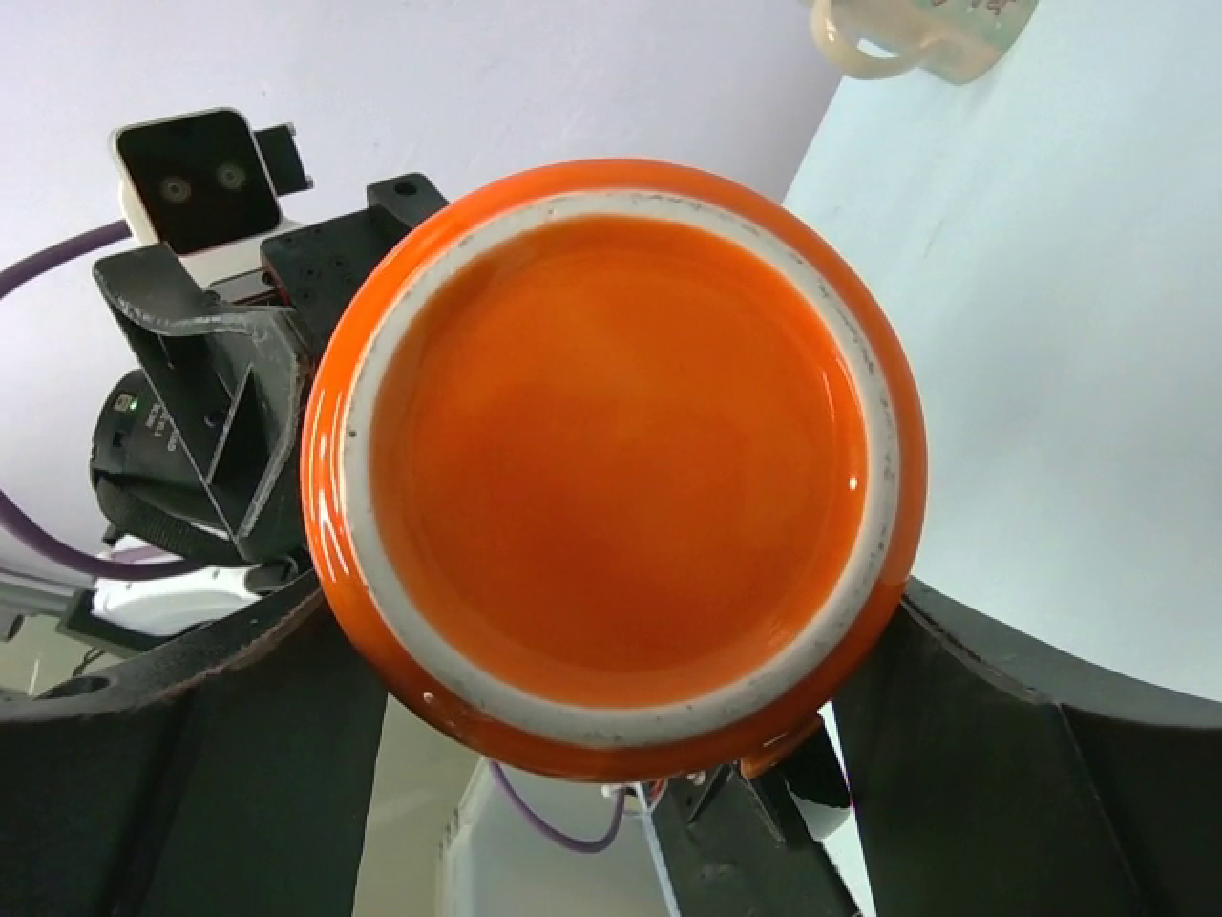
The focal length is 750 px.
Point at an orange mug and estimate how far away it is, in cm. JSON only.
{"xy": [613, 440], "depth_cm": 10.0}
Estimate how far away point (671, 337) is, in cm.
10.1
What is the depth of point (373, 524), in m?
0.091
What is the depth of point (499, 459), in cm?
9.8
